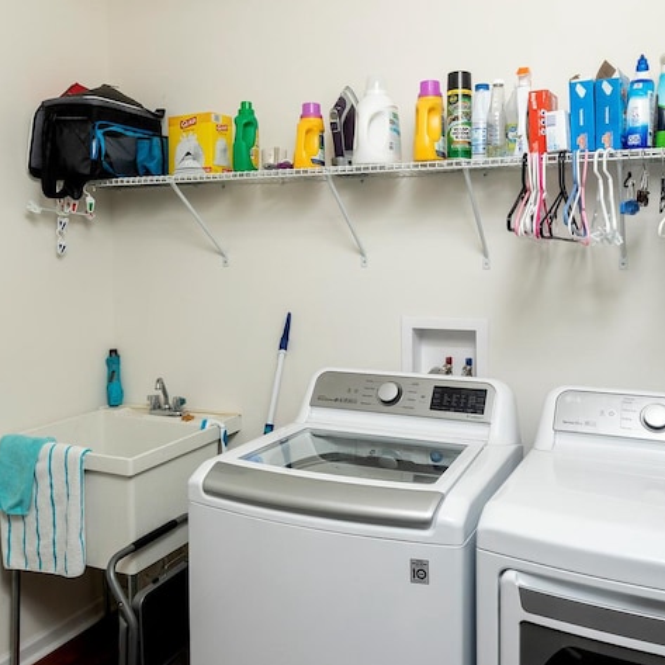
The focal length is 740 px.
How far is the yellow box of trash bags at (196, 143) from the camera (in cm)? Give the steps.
Edges: (167, 143), (232, 143)
Real span ≈ 21.2 cm
Span in pixels = 232 - 167 = 65 px
Depth = focal length × real span / span in pixels = 740 × 21.2 / 65 = 241.4 cm
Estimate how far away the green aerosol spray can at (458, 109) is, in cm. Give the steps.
Edges: (458, 70), (458, 159)
Real span ≈ 23.9 cm
Span in pixels = 159 - 70 = 89 px
Depth = focal length × real span / span in pixels = 740 × 23.9 / 89 = 198.7 cm
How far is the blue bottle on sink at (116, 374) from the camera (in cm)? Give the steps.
Edges: (114, 348), (115, 408)
Real span ≈ 22.7 cm
Span in pixels = √((115 - 114)² + (408 - 348)²) = 60 px
Depth = focal length × real span / span in pixels = 740 × 22.7 / 60 = 280.0 cm
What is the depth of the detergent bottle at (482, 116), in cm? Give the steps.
Edges: (482, 83), (478, 158)
Real span ≈ 20.2 cm
Span in pixels = √((482 - 478)² + (158 - 83)²) = 75 px
Depth = focal length × real span / span in pixels = 740 × 20.2 / 75 = 199.3 cm
